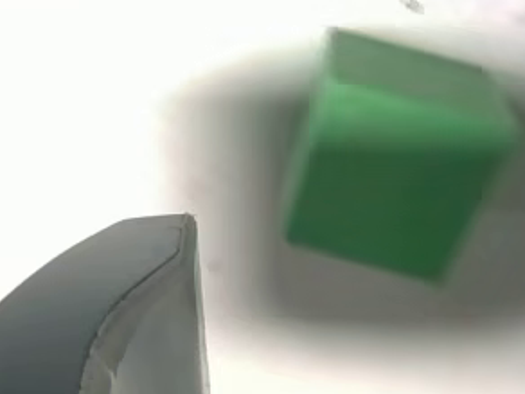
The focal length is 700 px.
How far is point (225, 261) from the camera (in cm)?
21.6
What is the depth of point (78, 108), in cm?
19.6
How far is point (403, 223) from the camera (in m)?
0.15
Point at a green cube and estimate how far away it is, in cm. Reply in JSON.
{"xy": [407, 141], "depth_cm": 14.4}
